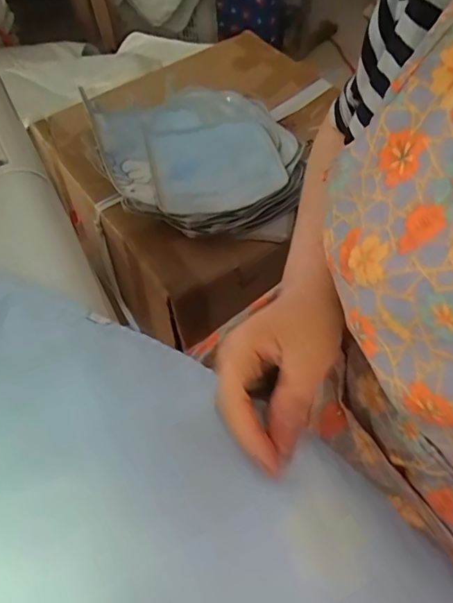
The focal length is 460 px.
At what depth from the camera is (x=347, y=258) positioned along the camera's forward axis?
262 millimetres

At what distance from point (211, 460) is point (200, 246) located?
1.581 feet

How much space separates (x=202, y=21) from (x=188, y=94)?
3.310 feet

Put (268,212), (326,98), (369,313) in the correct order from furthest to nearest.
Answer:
(326,98), (268,212), (369,313)

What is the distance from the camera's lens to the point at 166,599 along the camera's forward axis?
230 mm

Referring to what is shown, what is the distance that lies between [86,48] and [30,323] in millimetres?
1582

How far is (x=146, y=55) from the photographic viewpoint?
1.34m

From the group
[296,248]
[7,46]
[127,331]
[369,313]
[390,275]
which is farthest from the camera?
[7,46]

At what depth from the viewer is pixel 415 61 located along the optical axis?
8.76 inches

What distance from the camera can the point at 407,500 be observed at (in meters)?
0.30

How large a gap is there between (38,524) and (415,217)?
0.24 meters

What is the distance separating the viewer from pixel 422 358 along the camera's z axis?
22.8 centimetres

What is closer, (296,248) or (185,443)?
(185,443)

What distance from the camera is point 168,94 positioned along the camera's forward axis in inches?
32.50

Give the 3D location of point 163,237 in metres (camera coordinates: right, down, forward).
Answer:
(-0.096, -0.097, 0.697)

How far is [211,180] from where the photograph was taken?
739 mm

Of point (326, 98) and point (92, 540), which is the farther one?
point (326, 98)

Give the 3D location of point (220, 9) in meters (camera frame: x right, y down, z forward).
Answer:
(-0.021, -0.990, 1.527)

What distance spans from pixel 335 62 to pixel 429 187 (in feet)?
5.57

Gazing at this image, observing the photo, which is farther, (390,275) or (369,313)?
(369,313)

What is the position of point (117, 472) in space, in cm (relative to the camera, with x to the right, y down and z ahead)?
(-5.8, 9.1, 24.7)

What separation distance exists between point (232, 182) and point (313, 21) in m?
1.34

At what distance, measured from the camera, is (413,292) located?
0.22 m
